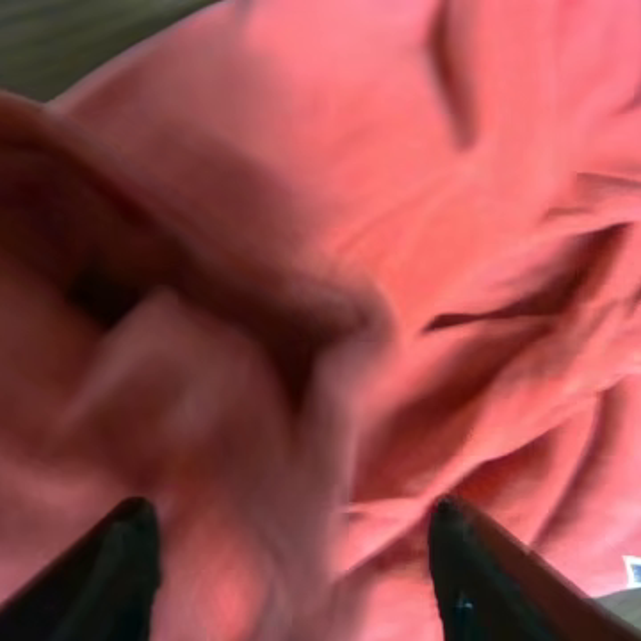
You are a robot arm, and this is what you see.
The approach depth from the fingertips to the red cloth near (453, 312) is about 10.7 centimeters.
Relative to my fingers, the red cloth near (453, 312) is on my right.
